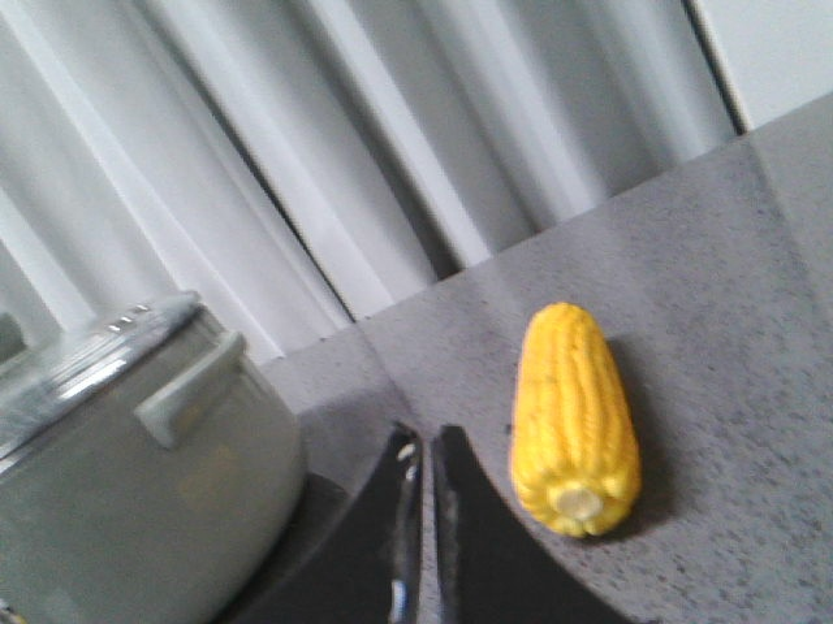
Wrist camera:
Should someone behind the camera, looking the same way, grab the corn with their left or right hand to avoid reaching across their body?
Answer:
right
If a conveyor moved the corn sideways until it reached the gripper, would it carry the corn left or right in the camera image?
Answer:
left
